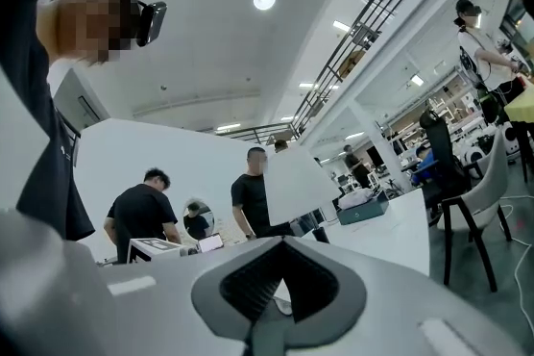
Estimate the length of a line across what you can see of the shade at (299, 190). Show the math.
True size ≈ 17.0 cm
Opposite edges: (285, 149), (308, 214)
Apparent size = √((308 − 285)² + (214 − 149)²) = 69 px
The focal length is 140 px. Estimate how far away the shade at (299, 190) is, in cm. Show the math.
Distance from the camera = focal length × true size ÷ apparent size = 140 × 17.0 ÷ 69 = 34.5 cm
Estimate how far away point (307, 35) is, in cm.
322.4
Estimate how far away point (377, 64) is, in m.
2.114
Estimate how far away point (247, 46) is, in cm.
366.5
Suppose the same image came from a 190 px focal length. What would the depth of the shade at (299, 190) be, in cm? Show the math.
Distance from the camera = focal length × true size ÷ apparent size = 190 × 17.0 ÷ 69 = 46.8 cm
